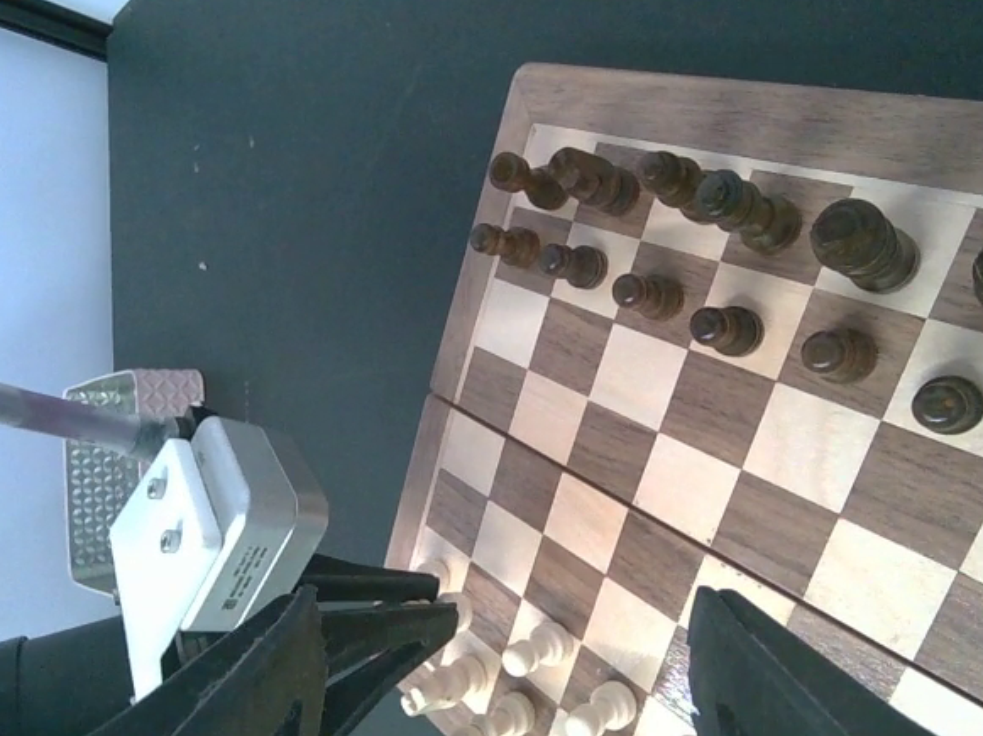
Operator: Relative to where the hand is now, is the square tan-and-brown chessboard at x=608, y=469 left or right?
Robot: The square tan-and-brown chessboard at x=608, y=469? right.
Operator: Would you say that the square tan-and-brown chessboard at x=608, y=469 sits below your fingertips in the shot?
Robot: No.
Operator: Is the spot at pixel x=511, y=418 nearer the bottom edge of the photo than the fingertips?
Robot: No.
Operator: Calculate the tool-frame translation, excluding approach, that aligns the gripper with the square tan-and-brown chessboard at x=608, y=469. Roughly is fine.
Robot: It's 0.04m right and 0.06m down.
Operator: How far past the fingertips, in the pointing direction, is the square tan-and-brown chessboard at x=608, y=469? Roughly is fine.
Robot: Approx. 0.13m.
